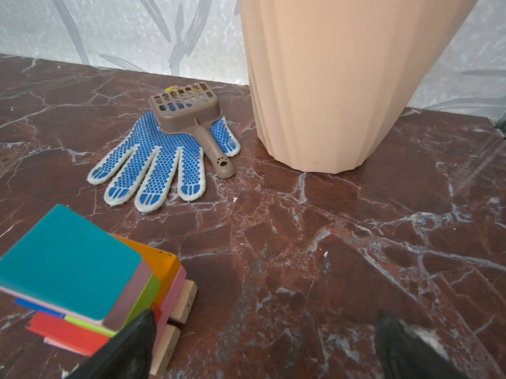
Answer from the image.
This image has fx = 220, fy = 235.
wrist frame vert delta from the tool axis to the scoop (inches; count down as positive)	-2
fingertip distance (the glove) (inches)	9
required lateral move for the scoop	left
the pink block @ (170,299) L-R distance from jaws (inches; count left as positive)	2
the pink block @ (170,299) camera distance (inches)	6
